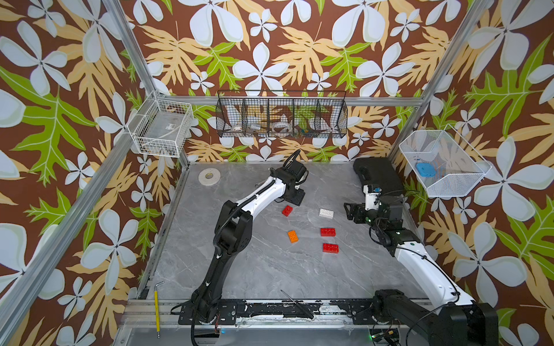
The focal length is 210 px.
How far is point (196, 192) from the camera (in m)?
1.109
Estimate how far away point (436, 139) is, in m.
0.879
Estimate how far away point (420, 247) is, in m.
0.552
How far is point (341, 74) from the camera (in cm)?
87.5
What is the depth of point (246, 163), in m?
1.265
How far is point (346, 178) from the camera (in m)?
1.171
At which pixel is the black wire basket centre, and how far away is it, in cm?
(269, 113), 98.3 cm
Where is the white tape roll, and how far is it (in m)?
(208, 176), 1.157 m
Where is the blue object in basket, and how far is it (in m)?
(426, 169), 0.836 m
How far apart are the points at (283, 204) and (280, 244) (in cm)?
20.9
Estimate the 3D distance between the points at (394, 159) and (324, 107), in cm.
55.8
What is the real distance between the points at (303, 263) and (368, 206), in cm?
35.1
